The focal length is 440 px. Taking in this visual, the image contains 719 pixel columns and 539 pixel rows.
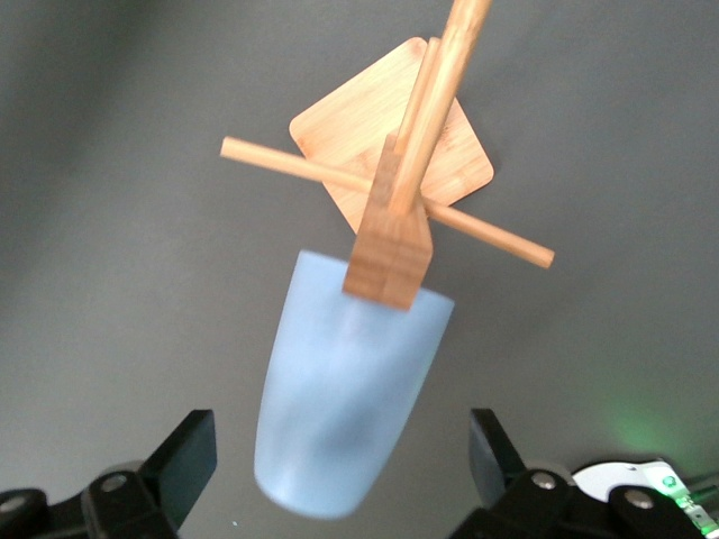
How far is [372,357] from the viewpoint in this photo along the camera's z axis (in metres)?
0.172

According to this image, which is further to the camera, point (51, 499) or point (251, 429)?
point (51, 499)

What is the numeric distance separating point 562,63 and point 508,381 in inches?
14.29

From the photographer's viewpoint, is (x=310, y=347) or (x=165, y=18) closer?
(x=310, y=347)

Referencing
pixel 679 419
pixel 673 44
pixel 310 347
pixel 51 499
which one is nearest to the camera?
pixel 310 347

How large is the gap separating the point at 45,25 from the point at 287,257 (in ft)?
1.123

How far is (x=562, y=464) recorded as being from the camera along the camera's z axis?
0.584 metres

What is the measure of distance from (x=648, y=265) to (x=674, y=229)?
4.5 cm

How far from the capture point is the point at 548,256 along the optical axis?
9.08 inches

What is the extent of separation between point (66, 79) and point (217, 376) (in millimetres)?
390

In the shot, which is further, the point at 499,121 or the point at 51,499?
the point at 51,499

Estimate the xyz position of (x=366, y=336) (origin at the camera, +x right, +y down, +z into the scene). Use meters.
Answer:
(0.002, 0.026, 0.171)

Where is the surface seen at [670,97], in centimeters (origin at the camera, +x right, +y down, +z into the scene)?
(29.6, -16.7, 41.4)

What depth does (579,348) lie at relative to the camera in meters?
0.520

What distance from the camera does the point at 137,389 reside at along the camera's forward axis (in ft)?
1.995

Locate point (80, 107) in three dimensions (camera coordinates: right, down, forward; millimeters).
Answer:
(-308, -179, 471)

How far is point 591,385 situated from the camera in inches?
21.12

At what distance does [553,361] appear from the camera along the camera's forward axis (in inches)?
20.85

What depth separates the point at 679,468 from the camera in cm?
56.7

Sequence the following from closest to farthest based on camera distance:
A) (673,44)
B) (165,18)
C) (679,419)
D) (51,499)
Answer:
(673,44) < (165,18) < (679,419) < (51,499)

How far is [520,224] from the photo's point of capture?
472 mm

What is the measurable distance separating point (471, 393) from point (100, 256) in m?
0.498

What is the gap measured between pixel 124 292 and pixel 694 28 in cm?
67.4
